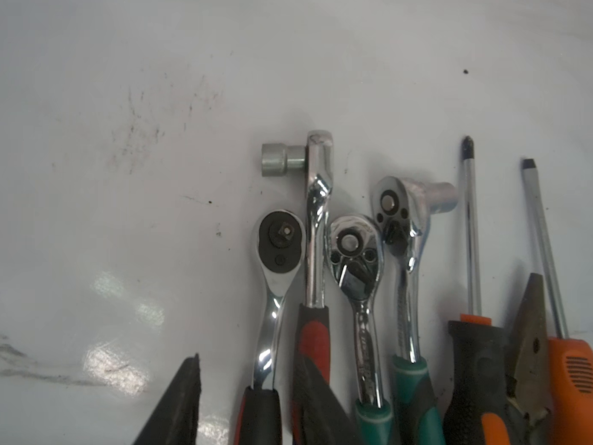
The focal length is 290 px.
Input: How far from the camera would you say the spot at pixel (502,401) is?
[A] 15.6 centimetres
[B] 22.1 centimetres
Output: [A] 15.6 centimetres
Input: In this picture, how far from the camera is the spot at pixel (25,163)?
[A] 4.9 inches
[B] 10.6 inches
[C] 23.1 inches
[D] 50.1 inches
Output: [A] 4.9 inches
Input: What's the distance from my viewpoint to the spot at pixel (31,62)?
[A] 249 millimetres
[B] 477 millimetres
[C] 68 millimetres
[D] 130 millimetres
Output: [D] 130 millimetres
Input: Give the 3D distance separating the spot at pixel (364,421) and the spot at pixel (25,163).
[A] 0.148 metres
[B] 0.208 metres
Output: [B] 0.208 metres
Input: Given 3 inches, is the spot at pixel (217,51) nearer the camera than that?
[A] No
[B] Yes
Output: [A] No
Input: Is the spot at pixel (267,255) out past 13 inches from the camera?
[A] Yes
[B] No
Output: [B] No
